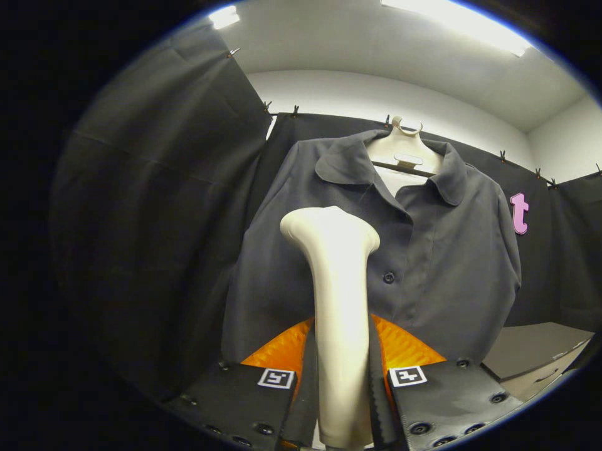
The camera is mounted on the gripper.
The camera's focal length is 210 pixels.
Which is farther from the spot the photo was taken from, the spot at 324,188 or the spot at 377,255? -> The spot at 324,188 is the farther one.
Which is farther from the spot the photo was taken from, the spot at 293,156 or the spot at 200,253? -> The spot at 200,253 is the farther one.
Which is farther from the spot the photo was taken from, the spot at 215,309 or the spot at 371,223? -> The spot at 215,309 is the farther one.
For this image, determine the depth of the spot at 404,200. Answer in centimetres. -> Maybe 27.0 cm.
